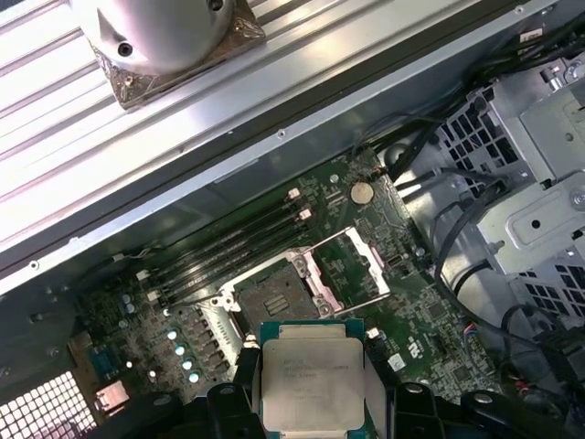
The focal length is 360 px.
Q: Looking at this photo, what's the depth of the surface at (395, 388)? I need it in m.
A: 0.117m
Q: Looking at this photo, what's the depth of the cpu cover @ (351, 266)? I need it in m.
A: 0.323m
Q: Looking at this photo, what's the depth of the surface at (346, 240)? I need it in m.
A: 0.324m
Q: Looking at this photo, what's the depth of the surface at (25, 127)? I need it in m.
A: 0.358m
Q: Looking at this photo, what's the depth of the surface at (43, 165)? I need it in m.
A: 0.355m
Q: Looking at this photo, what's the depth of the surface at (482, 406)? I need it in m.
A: 0.103m
